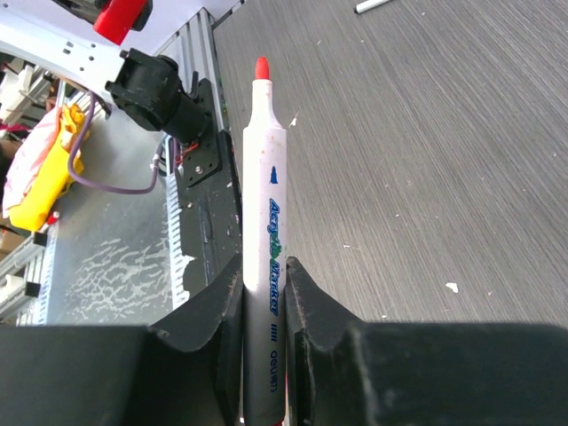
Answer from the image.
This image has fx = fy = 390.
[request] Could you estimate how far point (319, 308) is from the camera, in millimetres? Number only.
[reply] 91
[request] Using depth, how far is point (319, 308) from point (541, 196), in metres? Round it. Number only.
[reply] 0.29
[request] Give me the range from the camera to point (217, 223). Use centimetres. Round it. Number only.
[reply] 51
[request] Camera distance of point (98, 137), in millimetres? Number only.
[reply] 840
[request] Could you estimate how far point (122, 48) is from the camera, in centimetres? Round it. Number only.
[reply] 78
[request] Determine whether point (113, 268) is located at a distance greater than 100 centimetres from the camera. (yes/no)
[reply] No.
